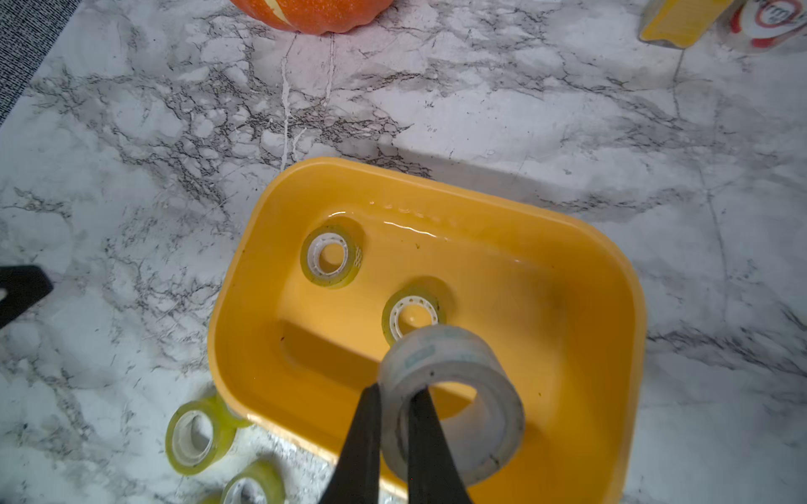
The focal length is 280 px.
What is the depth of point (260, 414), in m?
0.17
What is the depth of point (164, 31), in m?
0.36
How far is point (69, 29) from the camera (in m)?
0.39
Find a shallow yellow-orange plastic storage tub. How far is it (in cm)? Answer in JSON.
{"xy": [539, 280], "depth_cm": 22.0}
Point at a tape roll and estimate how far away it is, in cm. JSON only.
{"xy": [256, 484], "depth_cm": 20.7}
